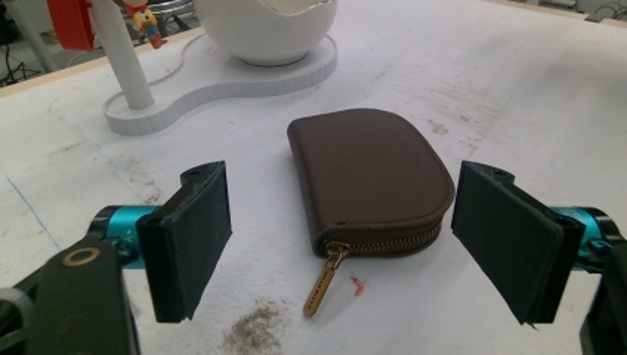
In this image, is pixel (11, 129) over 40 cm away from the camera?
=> No
